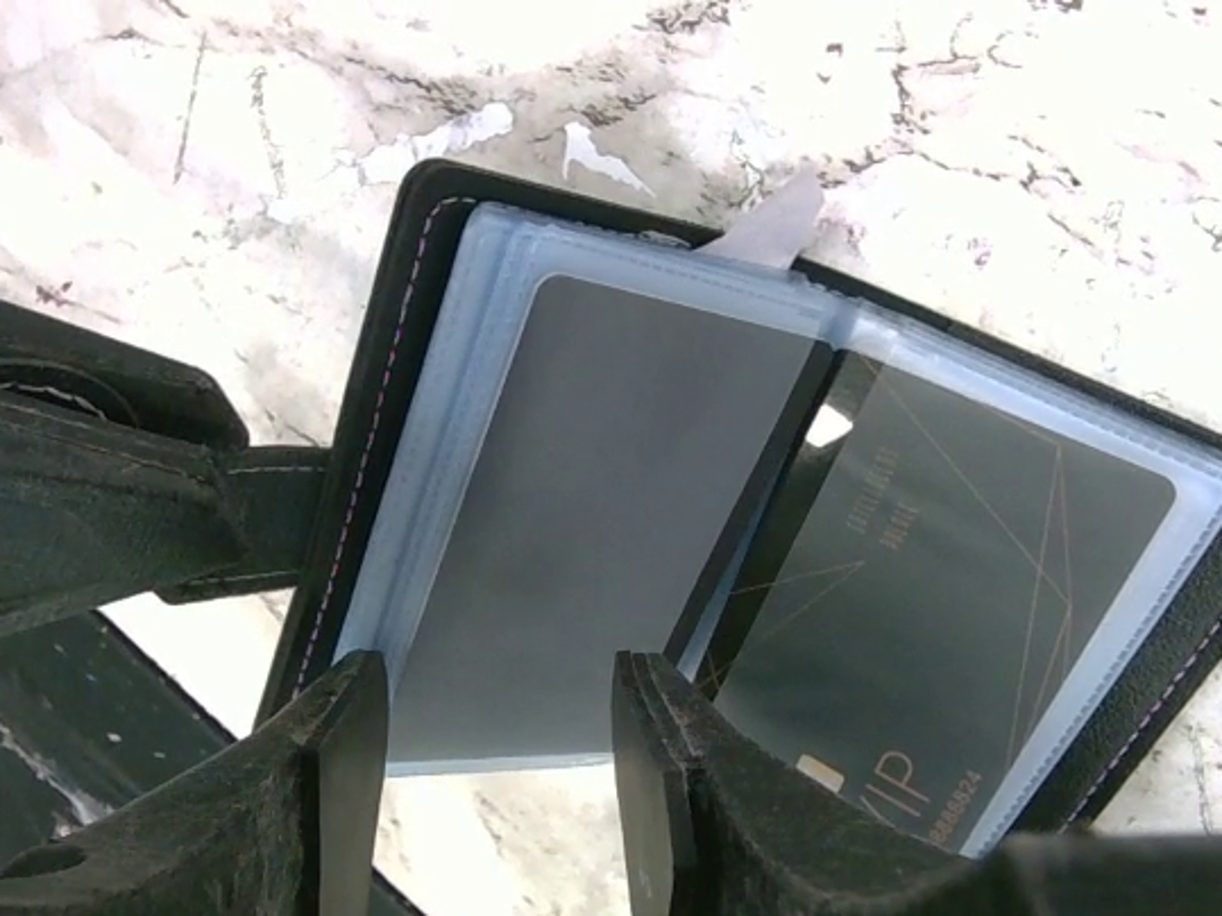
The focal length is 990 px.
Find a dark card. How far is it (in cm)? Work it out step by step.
Pixel: (957, 533)
Opposite edges: (764, 522), (1068, 669)
Size in the image = sqrt((1068 - 764)^2 + (669 - 522)^2) = 338 px
Real size ≈ 5.3 cm
Depth = focal length * real size / size in the image = 990 * 5.3 / 338 = 15.5 cm
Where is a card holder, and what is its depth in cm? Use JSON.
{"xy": [563, 334], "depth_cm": 12.5}
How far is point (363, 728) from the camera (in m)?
0.126
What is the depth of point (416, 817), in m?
0.240
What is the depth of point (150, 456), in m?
0.096
